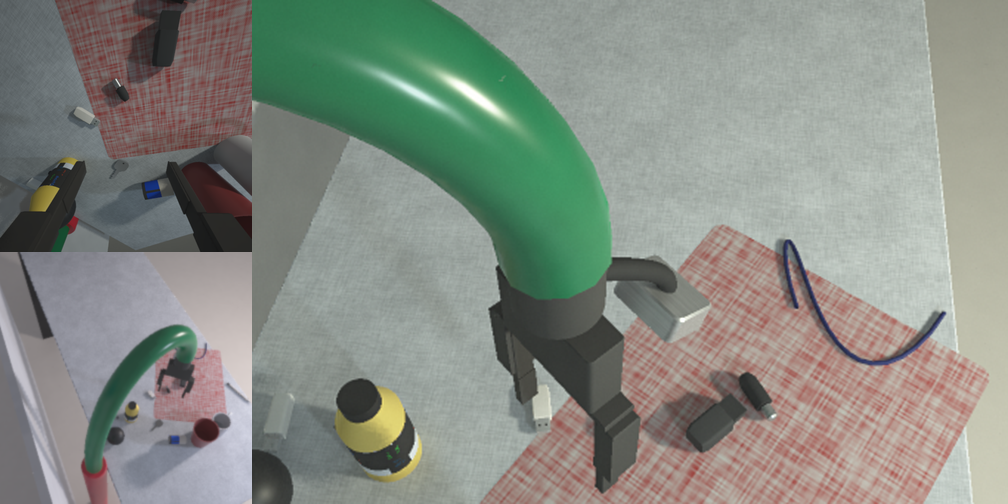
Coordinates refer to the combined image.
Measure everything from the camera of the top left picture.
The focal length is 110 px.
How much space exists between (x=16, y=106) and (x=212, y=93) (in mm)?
315

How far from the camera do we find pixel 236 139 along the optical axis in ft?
0.61

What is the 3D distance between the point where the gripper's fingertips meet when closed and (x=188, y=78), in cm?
14.9

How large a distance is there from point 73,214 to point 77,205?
0.196ft

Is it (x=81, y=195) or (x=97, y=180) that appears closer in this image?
(x=97, y=180)

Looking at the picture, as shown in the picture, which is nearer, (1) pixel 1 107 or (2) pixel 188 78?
(2) pixel 188 78

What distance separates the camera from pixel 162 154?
218 millimetres

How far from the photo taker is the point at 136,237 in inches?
14.71

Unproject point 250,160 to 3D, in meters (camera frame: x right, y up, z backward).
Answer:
(0.177, -0.049, -0.155)

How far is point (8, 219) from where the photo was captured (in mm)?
330

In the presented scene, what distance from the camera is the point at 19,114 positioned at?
0.615 ft

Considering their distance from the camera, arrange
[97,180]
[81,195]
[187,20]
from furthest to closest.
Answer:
[81,195] → [97,180] → [187,20]

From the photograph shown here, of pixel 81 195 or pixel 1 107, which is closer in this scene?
pixel 1 107

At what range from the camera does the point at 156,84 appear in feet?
0.53

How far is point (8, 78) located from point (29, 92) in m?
0.03

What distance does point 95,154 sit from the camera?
22.2cm

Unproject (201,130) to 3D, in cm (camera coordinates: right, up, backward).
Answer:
(13.2, -0.8, -19.2)

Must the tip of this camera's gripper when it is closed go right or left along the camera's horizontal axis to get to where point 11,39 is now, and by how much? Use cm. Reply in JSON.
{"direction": "left", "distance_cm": 14.9}

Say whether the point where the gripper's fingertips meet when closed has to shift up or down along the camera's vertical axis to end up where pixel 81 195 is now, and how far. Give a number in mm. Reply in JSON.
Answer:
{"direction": "down", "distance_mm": 137}

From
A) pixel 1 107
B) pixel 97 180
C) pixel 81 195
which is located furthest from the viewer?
pixel 81 195

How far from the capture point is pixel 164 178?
0.780ft

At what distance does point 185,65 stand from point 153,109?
74 mm

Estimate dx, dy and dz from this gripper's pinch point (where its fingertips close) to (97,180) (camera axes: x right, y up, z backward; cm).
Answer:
(-6.7, -8.6, -14.3)

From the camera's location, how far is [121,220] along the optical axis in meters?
0.33

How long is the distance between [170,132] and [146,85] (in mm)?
94

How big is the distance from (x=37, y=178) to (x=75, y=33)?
304mm

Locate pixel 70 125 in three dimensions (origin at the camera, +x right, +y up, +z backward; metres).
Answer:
(-0.099, 0.001, -0.194)
